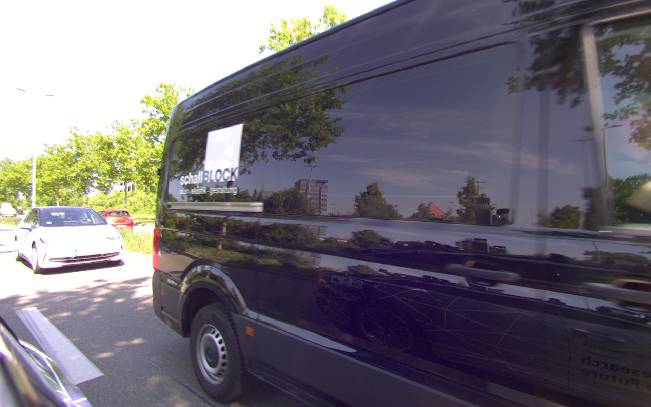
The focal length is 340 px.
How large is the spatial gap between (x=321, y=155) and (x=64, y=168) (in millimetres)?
56497

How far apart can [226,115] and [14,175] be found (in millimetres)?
83217

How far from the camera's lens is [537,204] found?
1.24 meters

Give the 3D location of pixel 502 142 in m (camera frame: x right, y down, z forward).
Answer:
(0.72, -0.23, 1.33)

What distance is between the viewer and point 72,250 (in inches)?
303

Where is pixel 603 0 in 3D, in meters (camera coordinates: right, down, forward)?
(0.96, -0.67, 1.15)

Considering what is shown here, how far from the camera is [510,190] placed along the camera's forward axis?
4.23ft

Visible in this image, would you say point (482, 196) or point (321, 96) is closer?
point (482, 196)

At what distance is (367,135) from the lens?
1.70 m

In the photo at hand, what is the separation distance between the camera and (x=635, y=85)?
2225mm

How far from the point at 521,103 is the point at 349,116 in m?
0.79

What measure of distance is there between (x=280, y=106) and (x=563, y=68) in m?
1.41

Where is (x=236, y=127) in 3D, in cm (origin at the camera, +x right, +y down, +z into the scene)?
(-63, -55, 255)

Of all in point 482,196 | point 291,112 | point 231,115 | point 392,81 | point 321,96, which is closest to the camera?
point 482,196

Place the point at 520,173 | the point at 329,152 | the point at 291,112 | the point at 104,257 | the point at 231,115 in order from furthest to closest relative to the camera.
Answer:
the point at 104,257 > the point at 231,115 > the point at 291,112 > the point at 329,152 > the point at 520,173

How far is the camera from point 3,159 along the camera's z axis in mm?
75294

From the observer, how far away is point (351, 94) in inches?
73.2

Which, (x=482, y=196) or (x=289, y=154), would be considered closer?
(x=482, y=196)

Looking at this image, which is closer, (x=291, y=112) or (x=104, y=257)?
(x=291, y=112)

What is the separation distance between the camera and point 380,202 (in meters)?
1.64

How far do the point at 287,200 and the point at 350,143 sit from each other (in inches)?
20.7

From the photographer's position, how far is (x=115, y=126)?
122 ft

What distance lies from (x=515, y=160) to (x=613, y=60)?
1.84 metres
